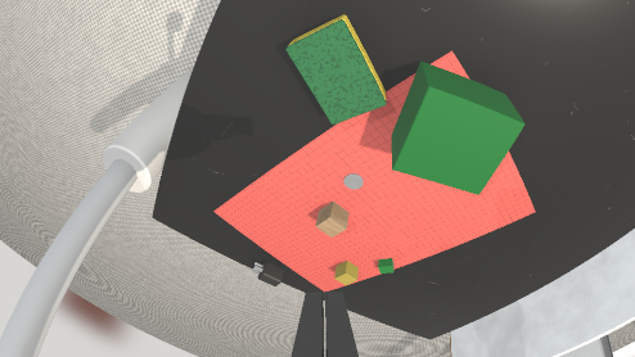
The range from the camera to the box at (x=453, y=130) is 252 mm.
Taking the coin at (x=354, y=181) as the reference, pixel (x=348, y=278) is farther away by 96 mm.
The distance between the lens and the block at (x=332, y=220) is 395 mm.
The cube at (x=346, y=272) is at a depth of 475 mm.
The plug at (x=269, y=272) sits 515 mm from the camera.
